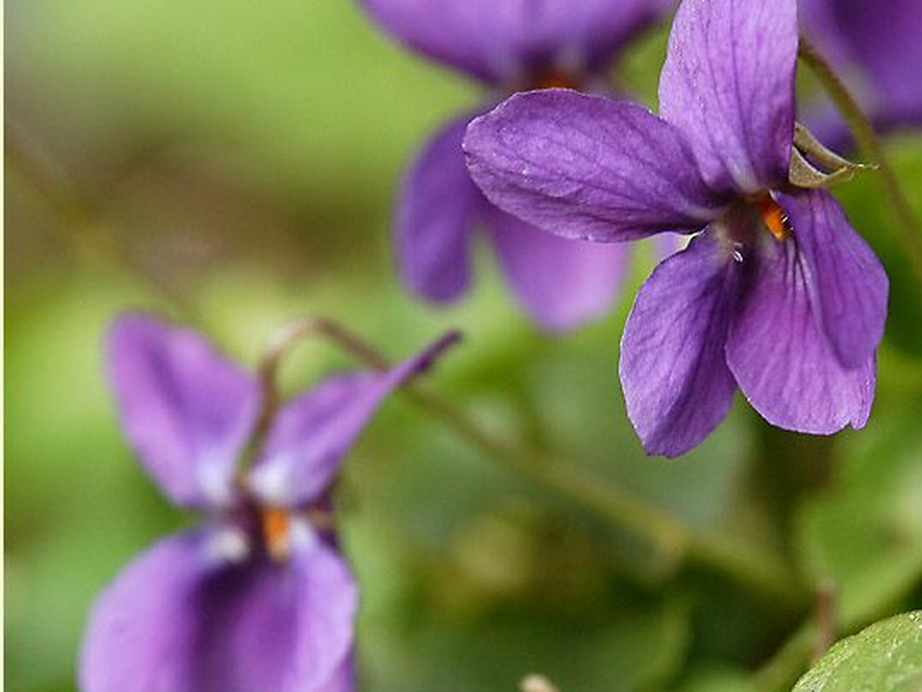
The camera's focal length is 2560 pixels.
- the curved flower stem @ (580, 482) distance from viewpoint: 12.1 centimetres.
- distance camera to the green stalk @ (909, 237): 10.7 centimetres.
- closer to viewer the point at (335, 632) vs the point at (74, 389): The point at (335, 632).
- direct distance the green stalk @ (909, 237)–the curved flower stem @ (580, 482): 2.3 centimetres.
- the point at (746, 67) or the point at (396, 540) in front: The point at (746, 67).
- the violet petal @ (734, 65) depth: 9.3 centimetres.
- point-to-point distance the violet petal @ (734, 65)–the point at (396, 540): 5.1 centimetres.
